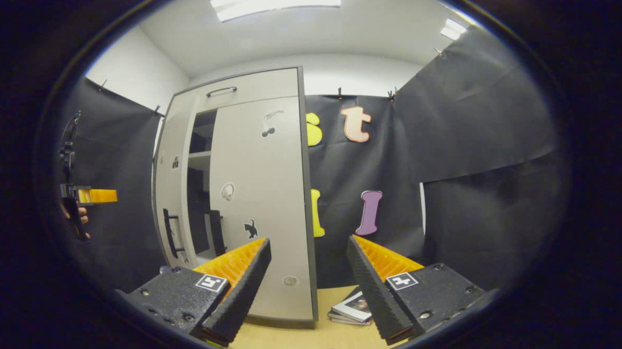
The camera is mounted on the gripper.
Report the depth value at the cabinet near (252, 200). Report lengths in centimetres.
38.8cm

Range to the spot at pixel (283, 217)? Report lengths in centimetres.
38.2cm

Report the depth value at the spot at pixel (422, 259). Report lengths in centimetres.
85.1cm

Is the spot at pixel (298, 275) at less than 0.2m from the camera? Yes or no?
no

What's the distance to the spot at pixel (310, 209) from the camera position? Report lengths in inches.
15.3in

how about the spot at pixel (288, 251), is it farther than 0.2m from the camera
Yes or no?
yes

